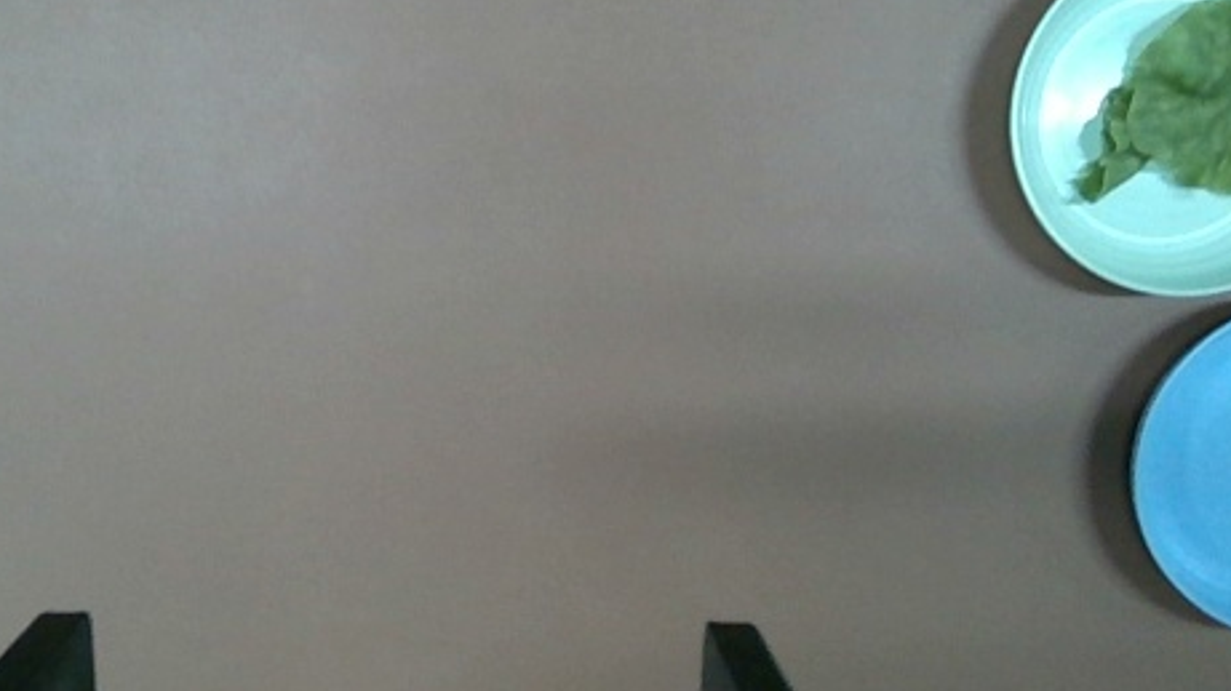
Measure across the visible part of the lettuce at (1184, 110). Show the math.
Actual span: about 9.3 cm
Edge pixels: (1179, 16), (1188, 184)
Span in pixels = sqrt((1188 - 1179)^2 + (184 - 16)^2) = 168 px
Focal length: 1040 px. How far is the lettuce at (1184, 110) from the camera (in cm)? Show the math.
Distance from the camera = focal length * actual span / span in pixels = 1040 * 9.3 / 168 = 57.6 cm
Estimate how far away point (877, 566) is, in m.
0.610
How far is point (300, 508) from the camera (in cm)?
61.3
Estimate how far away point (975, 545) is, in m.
0.608
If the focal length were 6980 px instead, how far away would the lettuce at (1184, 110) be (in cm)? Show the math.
Distance from the camera = focal length * actual span / span in pixels = 6980 * 9.3 / 168 = 386.4 cm
